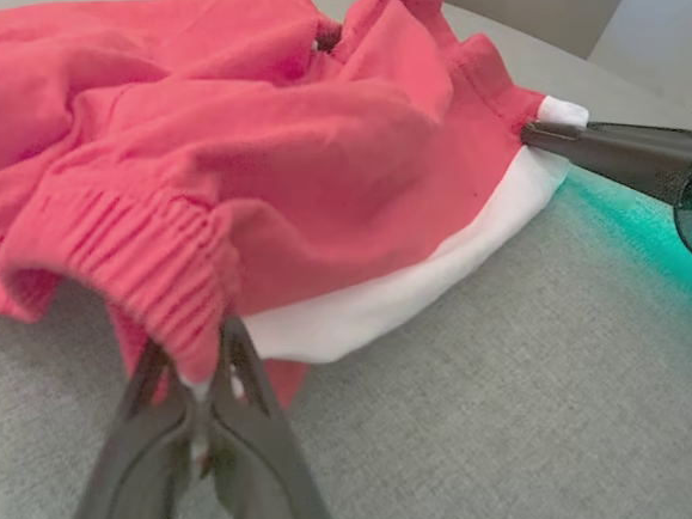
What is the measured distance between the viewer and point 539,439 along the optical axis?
7.68 inches

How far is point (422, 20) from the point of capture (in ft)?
1.043

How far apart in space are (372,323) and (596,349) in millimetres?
106

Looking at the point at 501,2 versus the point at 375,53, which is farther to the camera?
the point at 501,2

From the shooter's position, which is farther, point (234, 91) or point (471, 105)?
point (471, 105)

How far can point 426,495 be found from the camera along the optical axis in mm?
160

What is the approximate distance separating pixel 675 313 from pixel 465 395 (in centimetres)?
13.9

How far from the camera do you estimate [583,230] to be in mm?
302

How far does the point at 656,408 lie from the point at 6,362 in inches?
8.63

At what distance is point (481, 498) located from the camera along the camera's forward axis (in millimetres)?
169

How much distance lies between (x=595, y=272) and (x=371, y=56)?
0.434 feet

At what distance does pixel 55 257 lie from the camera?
3.75 inches

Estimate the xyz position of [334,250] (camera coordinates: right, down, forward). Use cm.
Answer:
(-0.4, -0.2, 17.1)

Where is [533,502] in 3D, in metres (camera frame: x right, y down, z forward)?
(0.051, 0.069, 0.177)

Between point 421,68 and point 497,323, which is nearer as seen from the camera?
point 497,323

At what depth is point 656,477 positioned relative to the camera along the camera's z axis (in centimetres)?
21.1

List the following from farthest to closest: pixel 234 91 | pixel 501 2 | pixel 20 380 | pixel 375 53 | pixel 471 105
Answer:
1. pixel 501 2
2. pixel 471 105
3. pixel 375 53
4. pixel 234 91
5. pixel 20 380

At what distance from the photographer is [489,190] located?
0.268 m

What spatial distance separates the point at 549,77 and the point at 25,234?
0.493 metres

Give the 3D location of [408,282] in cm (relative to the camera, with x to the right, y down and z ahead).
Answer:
(1.9, 0.8, 19.4)

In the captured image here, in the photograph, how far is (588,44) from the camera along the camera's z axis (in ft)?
3.429

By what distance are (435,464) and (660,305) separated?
161mm

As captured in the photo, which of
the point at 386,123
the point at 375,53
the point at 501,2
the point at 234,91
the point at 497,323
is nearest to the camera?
the point at 234,91
